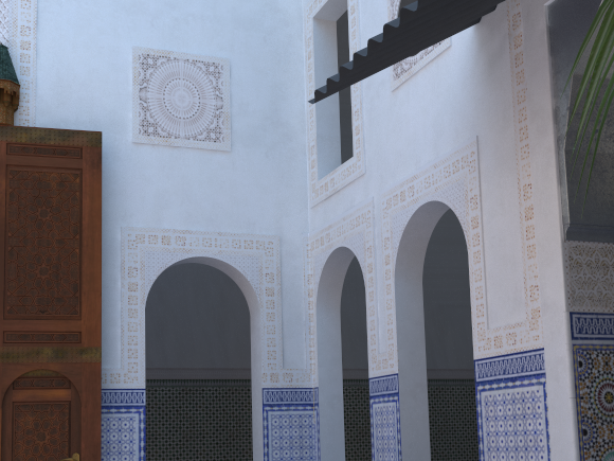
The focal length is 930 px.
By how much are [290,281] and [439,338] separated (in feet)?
10.6

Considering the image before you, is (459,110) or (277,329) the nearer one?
(459,110)

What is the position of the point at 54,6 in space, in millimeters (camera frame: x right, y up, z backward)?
(-1358, 1194, -5103)

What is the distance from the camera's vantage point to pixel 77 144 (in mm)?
4850

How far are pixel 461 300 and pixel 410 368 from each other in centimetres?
416

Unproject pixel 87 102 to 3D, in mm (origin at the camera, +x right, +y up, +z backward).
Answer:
(-1179, 682, -5050)

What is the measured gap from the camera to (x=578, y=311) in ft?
10.3

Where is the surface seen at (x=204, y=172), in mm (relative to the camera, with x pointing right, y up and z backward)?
(-569, 320, -5213)

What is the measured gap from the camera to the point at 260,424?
503 cm

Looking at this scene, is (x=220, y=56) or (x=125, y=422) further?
(x=220, y=56)

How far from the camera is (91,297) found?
470 cm

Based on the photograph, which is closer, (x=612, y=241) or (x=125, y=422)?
(x=612, y=241)

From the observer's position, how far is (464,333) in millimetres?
8260

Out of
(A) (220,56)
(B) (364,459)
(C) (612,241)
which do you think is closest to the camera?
(C) (612,241)

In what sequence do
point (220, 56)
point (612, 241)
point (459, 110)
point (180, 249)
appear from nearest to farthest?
point (612, 241) < point (459, 110) < point (180, 249) < point (220, 56)

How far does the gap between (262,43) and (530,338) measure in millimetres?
2865

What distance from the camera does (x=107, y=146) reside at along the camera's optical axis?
5.04 metres

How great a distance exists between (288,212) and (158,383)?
244 centimetres

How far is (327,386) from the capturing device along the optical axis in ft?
16.8

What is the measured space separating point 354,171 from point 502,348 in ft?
5.33

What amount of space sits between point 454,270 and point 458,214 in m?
4.61

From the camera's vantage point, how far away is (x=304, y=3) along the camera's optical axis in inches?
223

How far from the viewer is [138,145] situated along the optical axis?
5105 mm
